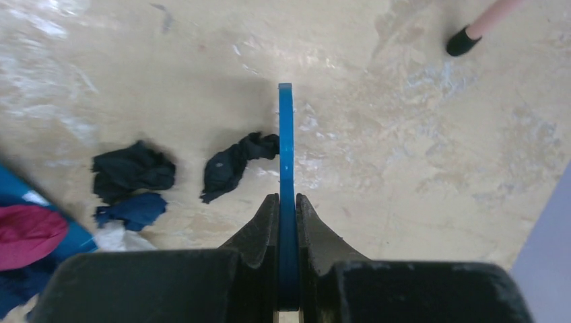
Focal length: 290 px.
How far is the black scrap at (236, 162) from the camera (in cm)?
25.4
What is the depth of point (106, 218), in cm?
23.3
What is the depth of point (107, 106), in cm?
22.6
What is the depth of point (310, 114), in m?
0.27
